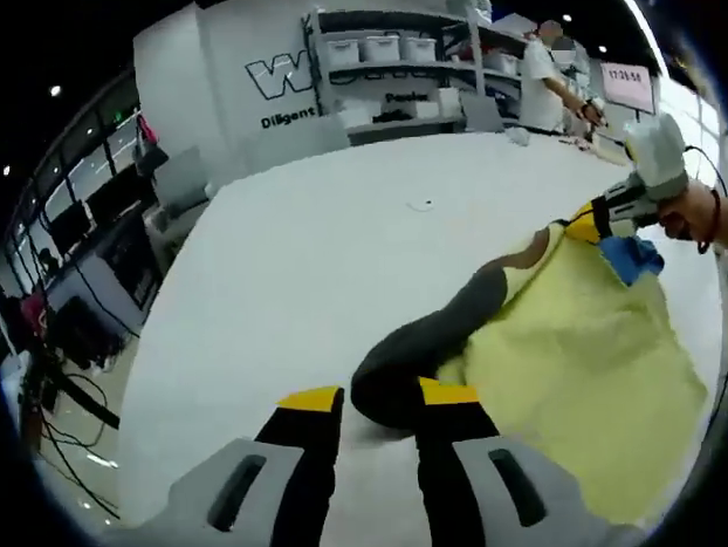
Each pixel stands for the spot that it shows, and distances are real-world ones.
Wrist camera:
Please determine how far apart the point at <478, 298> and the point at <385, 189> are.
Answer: About 13.8 inches, straight-line.
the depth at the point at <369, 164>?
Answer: The depth is 24.8 inches.
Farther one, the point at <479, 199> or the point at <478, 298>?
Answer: The farther one is the point at <479, 199>.
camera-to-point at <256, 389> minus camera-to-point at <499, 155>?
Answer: I'd say -17.4 inches.
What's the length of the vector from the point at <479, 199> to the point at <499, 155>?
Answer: 15.5 inches or so.
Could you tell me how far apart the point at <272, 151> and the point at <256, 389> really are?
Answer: ~36.6 inches
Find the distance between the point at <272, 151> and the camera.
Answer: Looks like 33.6 inches.
